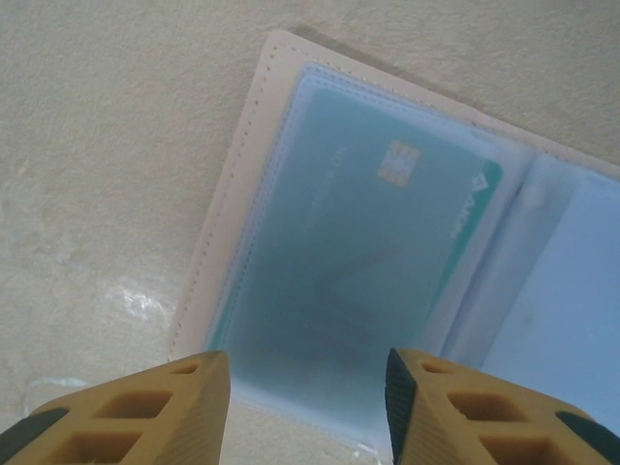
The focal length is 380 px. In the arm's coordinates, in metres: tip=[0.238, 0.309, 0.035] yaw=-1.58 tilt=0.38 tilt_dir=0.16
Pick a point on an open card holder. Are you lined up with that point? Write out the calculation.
Open card holder: at (231, 199)
Where the gripper would land: (315, 336)
Offset right in the picture ≈ -0.025 m
Offset up in the picture ≈ 0.042 m
Picture right, in the arm's axes = (cos(yaw), sin(yaw)) = (cos(-1.58), sin(-1.58)) = (-0.009, -1.000)
Picture up, in the arm's axes = (-sin(yaw), cos(yaw)) = (1.000, -0.009)
Move = offset right * picture right + offset up * picture up = -0.025 * (-0.009, -1.000) + 0.042 * (1.000, -0.009) = (0.042, 0.025) m
New position = tip + move = (0.238, 0.309) + (0.042, 0.025) = (0.280, 0.334) m
Distance to move = sqrt(0.042^2 + 0.025^2) = 0.049 m
Lined up (within 0.02 m)? 0.049 >= 0.02, so no
